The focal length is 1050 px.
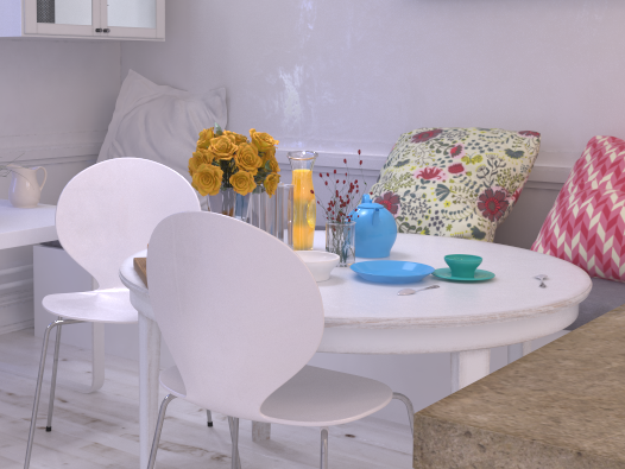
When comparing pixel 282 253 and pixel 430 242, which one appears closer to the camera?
pixel 282 253

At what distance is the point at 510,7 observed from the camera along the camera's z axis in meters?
3.81

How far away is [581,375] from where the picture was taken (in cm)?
97

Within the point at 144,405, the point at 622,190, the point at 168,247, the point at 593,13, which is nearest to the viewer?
the point at 168,247

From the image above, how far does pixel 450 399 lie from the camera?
89cm

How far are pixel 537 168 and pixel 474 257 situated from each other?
4.50 ft

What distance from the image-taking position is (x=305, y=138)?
14.3 ft

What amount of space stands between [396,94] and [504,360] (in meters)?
1.32

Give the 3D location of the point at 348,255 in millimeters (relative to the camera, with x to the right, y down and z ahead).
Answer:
(87, 52, 2619)

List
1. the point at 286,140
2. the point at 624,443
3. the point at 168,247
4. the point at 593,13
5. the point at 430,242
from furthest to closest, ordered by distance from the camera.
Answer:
1. the point at 286,140
2. the point at 593,13
3. the point at 430,242
4. the point at 168,247
5. the point at 624,443

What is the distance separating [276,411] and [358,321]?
0.84 ft

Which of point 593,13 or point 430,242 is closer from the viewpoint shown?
point 430,242

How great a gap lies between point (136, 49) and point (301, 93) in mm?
947

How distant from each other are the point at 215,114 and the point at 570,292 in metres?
2.50

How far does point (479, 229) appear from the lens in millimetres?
3486

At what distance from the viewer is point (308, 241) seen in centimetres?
279

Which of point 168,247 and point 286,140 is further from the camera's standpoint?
point 286,140

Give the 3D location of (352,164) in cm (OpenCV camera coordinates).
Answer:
(16, -28, 423)

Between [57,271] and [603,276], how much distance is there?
2122mm

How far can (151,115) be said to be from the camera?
4.61 metres

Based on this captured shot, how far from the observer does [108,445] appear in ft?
10.2

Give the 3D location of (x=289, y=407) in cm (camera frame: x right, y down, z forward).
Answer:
(-5, 35, 217)

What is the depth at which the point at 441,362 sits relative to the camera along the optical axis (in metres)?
3.29
